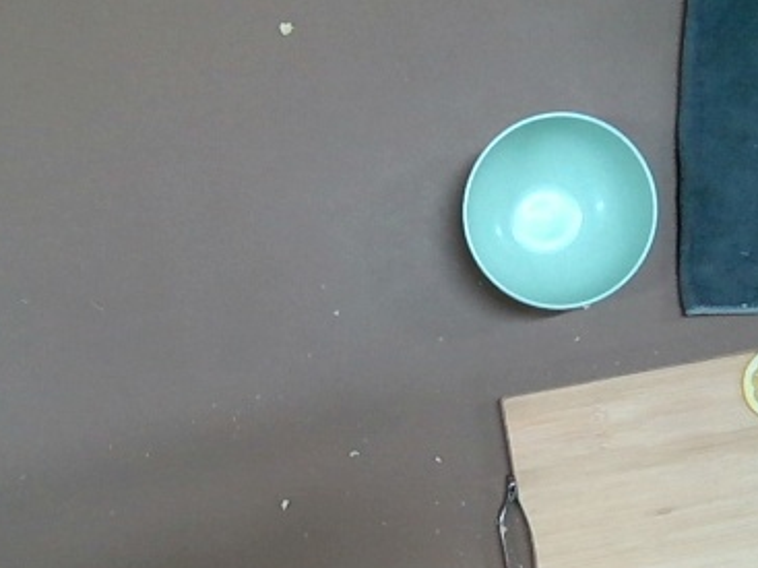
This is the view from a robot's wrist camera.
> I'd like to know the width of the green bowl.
13.2 cm
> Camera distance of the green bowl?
58.3 cm
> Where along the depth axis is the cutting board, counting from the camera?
59.9 cm
